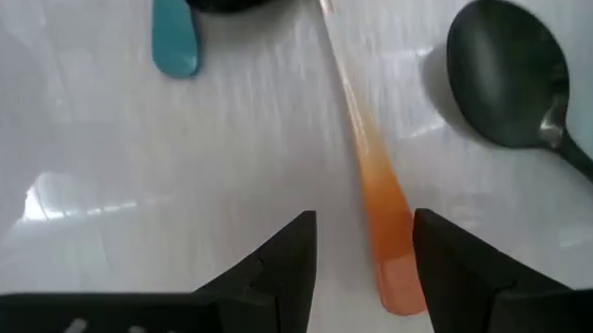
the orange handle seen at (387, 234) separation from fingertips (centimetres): 1.9
